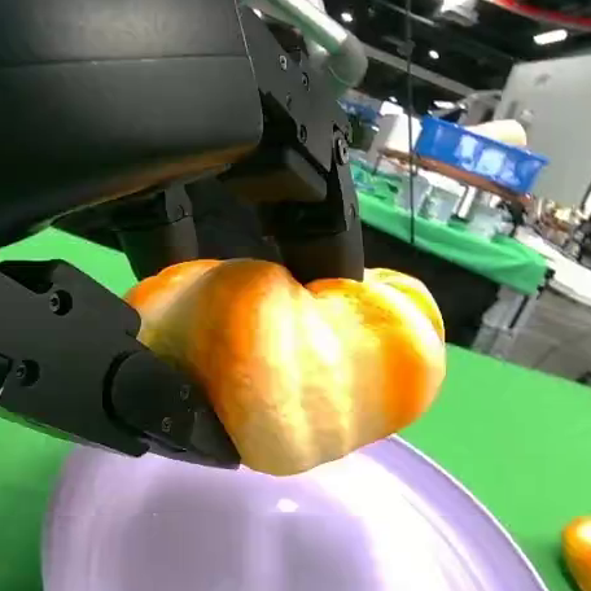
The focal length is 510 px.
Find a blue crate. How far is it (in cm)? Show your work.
Position in the image: (485, 153)
Edge pixels: (471, 174), (486, 137)
Span in pixels = sqrt((486 - 471)**2 + (174 - 137)**2) = 40 px
True span ~ 6.9 cm
Depth = focal length * true span / span in pixels = 510 * 6.9 / 40 = 88.0 cm
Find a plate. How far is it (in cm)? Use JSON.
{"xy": [395, 547], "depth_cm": 22.7}
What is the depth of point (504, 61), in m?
5.45
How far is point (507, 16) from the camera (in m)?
5.28
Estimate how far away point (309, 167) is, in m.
0.12
